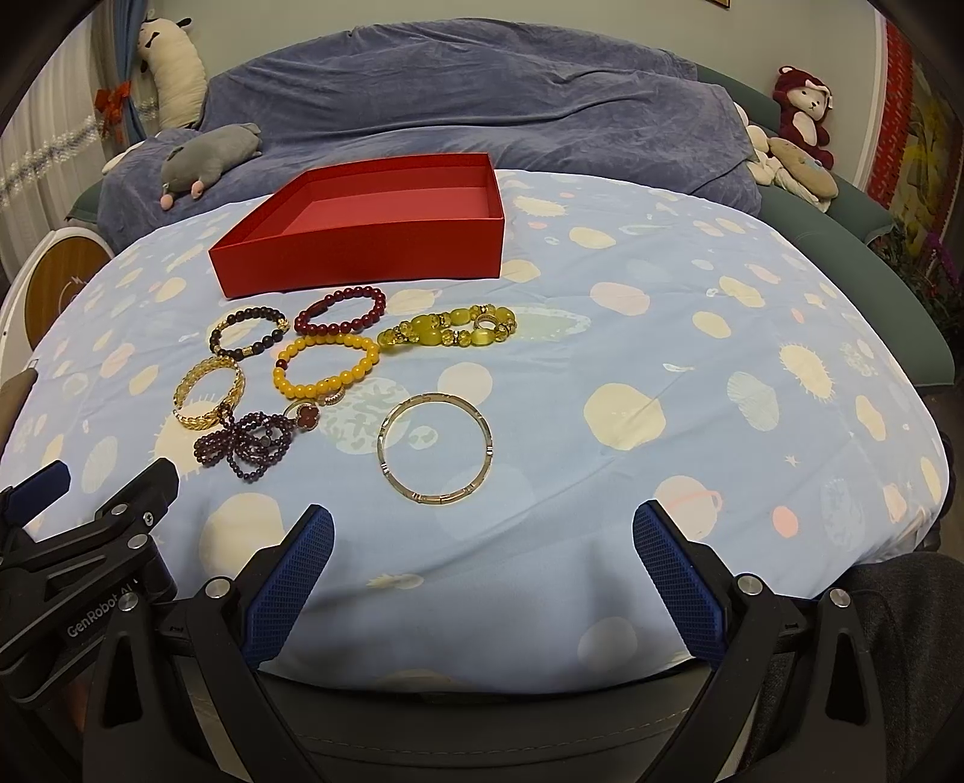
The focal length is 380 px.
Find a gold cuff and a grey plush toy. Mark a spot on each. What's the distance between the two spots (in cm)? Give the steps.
Gold cuff: at (467, 406), depth ≈ 19.0 cm
Grey plush toy: at (229, 150), depth ≈ 78.9 cm
Offset across the image ≈ 117.1 cm
Depth offset = 78.9 - 19.0 = 59.9 cm
Distance = sqrt(offset across the image^2 + depth offset^2) = sqrt(117.1^2 + 59.9^2) = 131.5 cm
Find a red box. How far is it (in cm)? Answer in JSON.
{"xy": [369, 210], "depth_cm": 36.7}
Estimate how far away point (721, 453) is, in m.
0.171
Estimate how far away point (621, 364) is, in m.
0.214
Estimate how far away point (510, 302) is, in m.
0.250
